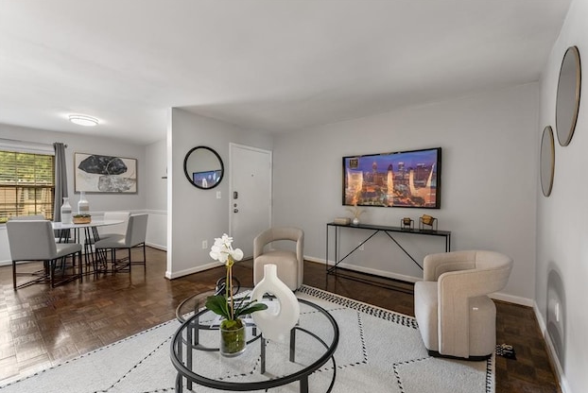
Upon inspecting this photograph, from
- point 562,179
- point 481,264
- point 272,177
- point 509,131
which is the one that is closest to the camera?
point 562,179

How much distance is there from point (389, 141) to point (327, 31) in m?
2.15

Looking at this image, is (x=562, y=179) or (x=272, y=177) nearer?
(x=562, y=179)

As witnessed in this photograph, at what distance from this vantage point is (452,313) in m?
1.79

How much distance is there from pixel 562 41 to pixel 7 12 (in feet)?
11.8

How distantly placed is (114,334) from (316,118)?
345 centimetres

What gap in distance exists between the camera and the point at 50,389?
157 cm

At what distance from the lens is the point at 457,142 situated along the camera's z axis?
314 cm

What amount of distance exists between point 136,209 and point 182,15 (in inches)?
204

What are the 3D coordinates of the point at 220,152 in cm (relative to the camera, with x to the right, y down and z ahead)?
(-115, -69, 417)

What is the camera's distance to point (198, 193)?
12.8 ft

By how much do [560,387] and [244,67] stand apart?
125 inches

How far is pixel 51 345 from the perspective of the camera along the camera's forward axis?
203cm

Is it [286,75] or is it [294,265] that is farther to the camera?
[294,265]

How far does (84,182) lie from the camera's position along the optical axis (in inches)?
201

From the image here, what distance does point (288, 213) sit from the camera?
481 cm

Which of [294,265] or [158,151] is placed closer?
[294,265]

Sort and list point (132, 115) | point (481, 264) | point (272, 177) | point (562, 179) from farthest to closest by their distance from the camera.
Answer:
1. point (272, 177)
2. point (132, 115)
3. point (481, 264)
4. point (562, 179)

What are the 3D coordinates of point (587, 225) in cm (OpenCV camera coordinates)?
(144, 14, 129)

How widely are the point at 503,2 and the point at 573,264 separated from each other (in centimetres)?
157

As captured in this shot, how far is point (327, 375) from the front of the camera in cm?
168

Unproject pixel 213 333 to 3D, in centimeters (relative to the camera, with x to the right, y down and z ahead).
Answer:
(-62, 106, 205)

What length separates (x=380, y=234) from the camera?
3.72 meters
